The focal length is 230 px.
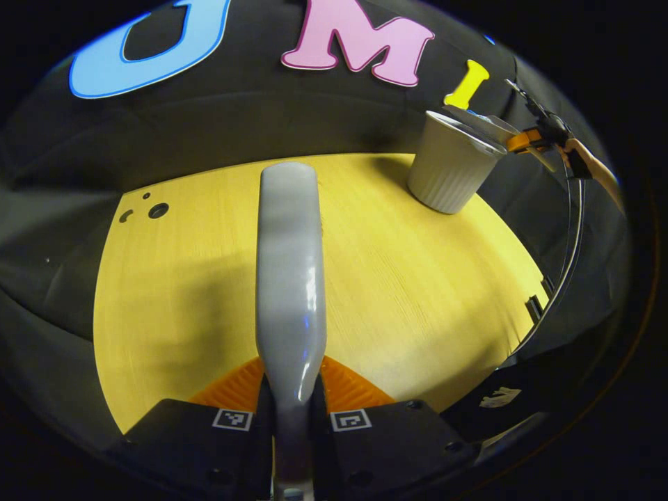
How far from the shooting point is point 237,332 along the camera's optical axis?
26.9cm

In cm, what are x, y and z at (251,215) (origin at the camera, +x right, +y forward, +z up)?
(-15.9, 40.7, 7.9)

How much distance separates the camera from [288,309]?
0.10 meters

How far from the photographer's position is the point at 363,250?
40.0cm

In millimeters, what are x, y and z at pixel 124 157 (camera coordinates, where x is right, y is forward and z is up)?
(-454, 287, 250)

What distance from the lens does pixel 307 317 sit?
4.03 inches

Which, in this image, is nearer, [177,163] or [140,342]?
[140,342]

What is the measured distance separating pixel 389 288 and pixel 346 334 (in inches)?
4.52

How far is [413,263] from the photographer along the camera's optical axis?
405 mm

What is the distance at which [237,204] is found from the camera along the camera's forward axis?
0.42 m

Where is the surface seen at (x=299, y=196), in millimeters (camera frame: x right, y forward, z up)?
(-19, 125, 36)

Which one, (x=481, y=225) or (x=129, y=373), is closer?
(x=129, y=373)

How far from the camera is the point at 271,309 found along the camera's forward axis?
101 millimetres

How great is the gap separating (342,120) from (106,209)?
2.234ft

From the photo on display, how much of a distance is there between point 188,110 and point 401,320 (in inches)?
23.19

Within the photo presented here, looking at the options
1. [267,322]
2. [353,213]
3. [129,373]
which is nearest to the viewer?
[267,322]

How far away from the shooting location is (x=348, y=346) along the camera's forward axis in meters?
0.29

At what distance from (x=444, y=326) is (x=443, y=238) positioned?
23.0 cm

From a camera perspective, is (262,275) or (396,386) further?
(396,386)

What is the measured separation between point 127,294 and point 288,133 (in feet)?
1.73

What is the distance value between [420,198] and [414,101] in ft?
1.07

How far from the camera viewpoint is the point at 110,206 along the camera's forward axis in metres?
0.35

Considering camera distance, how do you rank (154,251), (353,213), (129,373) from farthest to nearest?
(353,213)
(154,251)
(129,373)
